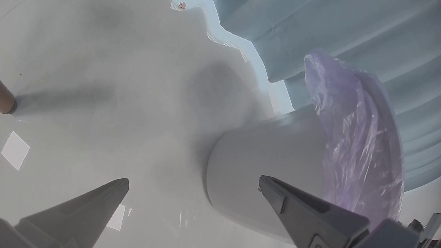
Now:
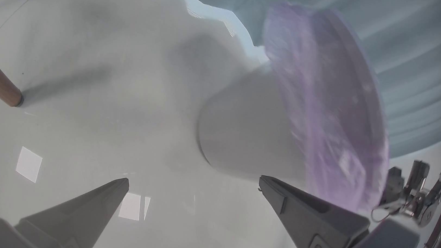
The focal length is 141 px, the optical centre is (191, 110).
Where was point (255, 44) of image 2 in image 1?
[270, 79]
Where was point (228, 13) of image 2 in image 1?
[246, 43]
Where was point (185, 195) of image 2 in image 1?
[181, 233]
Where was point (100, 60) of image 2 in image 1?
[110, 76]
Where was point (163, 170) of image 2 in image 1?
[162, 207]
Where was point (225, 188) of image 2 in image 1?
[221, 227]
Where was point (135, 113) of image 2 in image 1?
[140, 143]
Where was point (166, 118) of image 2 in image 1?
[173, 152]
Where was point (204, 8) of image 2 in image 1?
[224, 34]
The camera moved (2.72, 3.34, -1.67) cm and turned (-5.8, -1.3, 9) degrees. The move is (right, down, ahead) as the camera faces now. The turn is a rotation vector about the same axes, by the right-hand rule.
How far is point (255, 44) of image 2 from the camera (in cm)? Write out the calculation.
In image 1: (270, 79)
Lens distortion: too large to triangulate
Depth ≈ 40.0 cm
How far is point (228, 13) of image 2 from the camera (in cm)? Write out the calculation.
In image 1: (246, 43)
Lens distortion: too large to triangulate
Depth ≈ 41.6 cm
